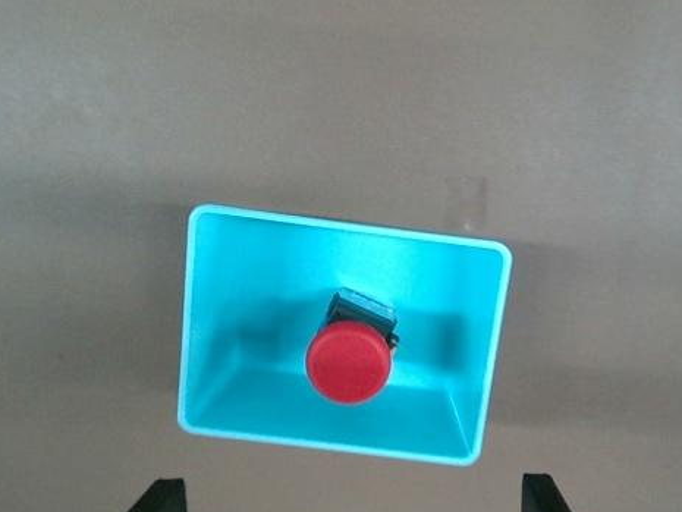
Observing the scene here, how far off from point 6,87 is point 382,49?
208 mm

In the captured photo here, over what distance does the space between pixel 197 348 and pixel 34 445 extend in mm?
169

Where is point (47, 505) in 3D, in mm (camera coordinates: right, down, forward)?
(-188, 161, 377)

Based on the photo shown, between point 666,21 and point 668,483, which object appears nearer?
point 666,21

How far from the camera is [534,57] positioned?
30.2 cm

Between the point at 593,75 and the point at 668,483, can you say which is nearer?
the point at 593,75

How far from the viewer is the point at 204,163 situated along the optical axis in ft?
1.08

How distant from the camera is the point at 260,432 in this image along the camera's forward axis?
11.22 inches

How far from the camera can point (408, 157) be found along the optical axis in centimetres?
31.8

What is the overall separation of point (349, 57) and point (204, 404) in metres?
0.20

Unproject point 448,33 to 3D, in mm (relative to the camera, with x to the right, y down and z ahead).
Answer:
(58, -120, 305)

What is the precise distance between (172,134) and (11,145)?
0.09 meters

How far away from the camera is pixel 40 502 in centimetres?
37.7

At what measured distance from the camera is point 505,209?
31.7 cm

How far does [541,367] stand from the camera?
1.086ft

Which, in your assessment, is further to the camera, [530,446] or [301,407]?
[530,446]

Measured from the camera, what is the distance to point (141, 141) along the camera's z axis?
33.1cm

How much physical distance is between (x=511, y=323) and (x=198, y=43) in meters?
0.23

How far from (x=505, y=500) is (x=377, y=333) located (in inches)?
6.51

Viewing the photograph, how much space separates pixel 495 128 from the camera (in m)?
0.31

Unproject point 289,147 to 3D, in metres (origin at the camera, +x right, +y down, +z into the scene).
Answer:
(-0.028, -0.060, 0.323)
